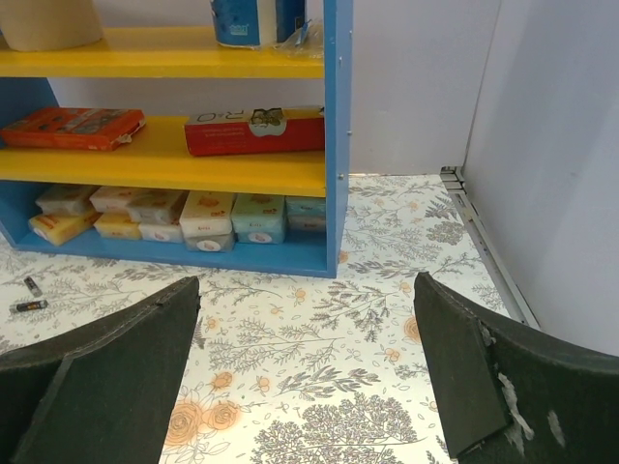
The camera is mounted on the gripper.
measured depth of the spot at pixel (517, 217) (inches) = 21.1
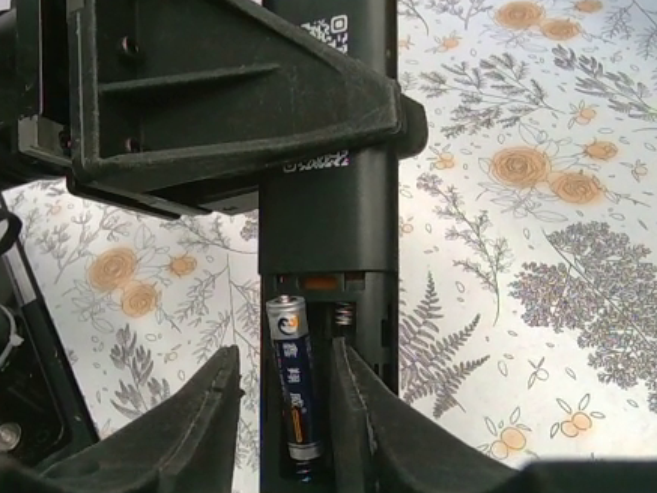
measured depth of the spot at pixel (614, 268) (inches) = 14.4
